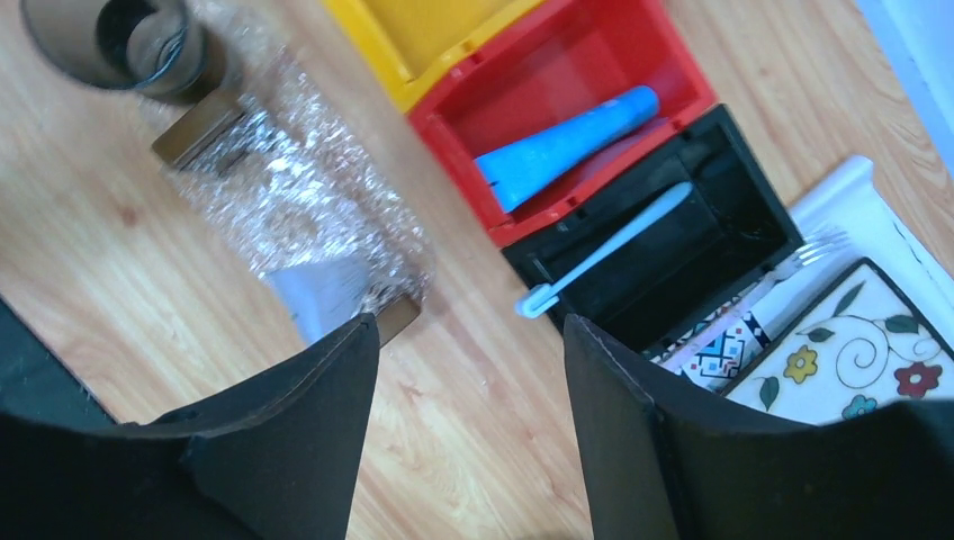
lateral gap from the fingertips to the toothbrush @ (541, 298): right by 56 millimeters
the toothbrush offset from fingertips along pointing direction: 128 millimeters
